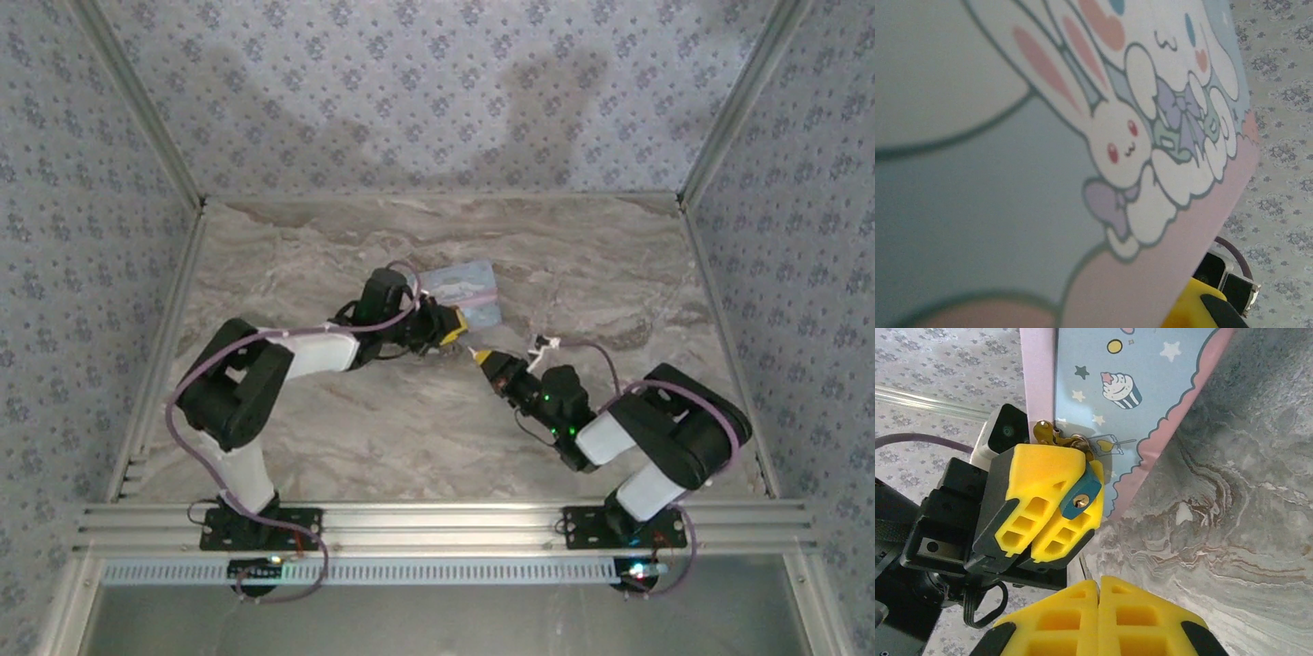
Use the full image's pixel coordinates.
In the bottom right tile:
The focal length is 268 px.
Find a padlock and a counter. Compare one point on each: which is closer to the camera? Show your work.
Padlock: at (1088, 483), depth ≈ 12.0 cm
Counter: at (1231, 518), depth ≈ 16.4 cm
Depths: 12.0 < 16.4
Closer to the camera: padlock
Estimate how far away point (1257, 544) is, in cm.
14.4
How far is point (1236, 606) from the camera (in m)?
0.15
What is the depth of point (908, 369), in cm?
66.7
